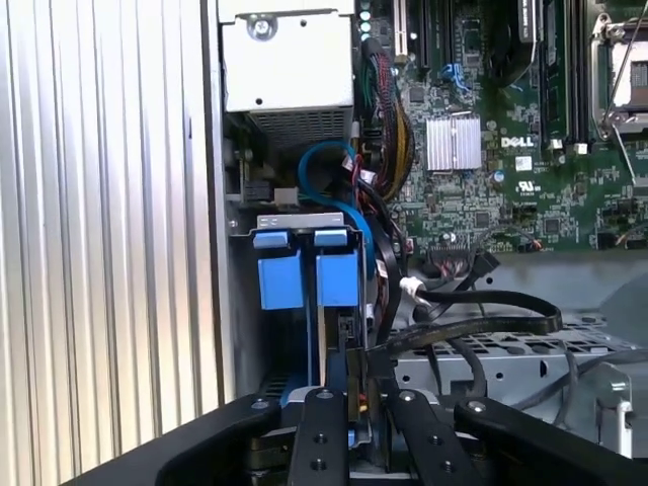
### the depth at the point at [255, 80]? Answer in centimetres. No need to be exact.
Roughly 19 centimetres from the viewpoint.

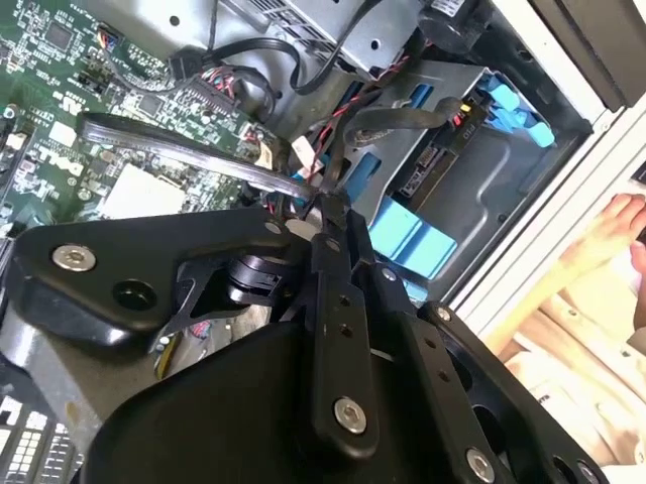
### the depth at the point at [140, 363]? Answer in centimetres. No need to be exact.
Roughly 7 centimetres from the viewpoint.

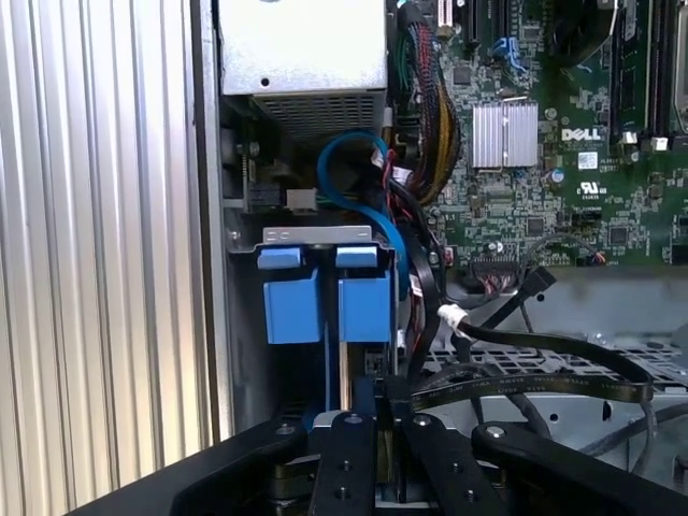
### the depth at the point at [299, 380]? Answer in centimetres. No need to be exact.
Roughly 30 centimetres from the viewpoint.

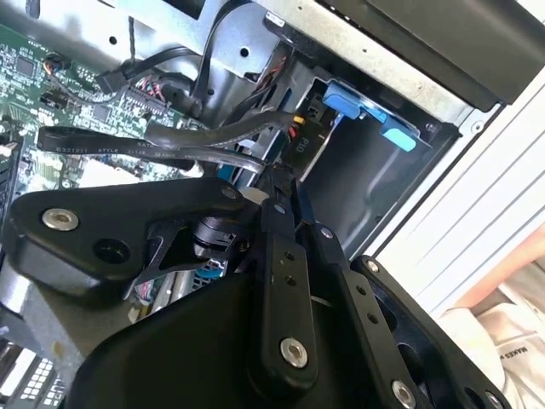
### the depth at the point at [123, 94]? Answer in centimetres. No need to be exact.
Roughly 27 centimetres from the viewpoint.

